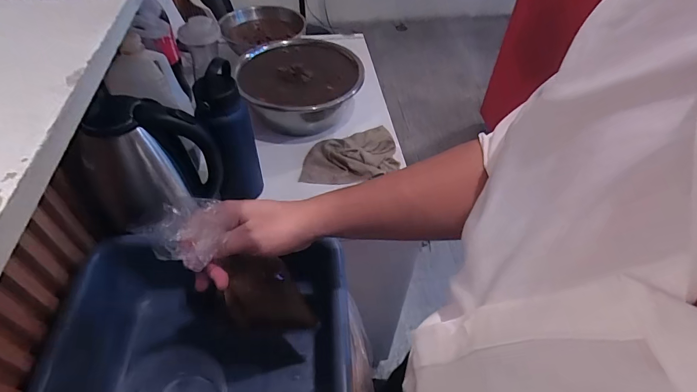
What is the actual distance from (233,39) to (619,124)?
3.182 ft

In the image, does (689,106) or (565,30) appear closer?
(689,106)

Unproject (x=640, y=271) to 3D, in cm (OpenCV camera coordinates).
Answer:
(12.0, 3.1, 16.2)

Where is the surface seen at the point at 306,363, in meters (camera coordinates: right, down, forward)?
(-0.066, 0.260, 0.615)

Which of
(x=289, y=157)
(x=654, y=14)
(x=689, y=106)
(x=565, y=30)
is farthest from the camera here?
(x=565, y=30)

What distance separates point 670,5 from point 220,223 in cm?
37.8

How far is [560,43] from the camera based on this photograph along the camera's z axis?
1.575m

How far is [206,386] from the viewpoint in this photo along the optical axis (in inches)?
23.59

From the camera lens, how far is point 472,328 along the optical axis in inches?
9.31

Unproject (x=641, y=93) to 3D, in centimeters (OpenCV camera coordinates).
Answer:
(14.4, -5.0, 19.4)

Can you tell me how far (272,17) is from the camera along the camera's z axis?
1115 mm

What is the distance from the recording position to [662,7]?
0.200m

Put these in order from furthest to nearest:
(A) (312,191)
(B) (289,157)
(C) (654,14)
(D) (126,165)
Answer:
(B) (289,157)
(A) (312,191)
(D) (126,165)
(C) (654,14)

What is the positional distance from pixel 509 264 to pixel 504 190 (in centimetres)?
6.0

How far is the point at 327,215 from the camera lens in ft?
1.399

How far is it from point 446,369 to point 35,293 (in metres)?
0.533

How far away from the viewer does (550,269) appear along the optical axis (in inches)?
8.08

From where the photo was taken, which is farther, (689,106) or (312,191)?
(312,191)

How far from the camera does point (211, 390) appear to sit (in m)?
0.601

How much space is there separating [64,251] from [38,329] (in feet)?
0.371

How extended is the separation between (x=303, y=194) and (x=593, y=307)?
2.146ft

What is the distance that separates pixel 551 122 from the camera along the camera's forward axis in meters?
0.244
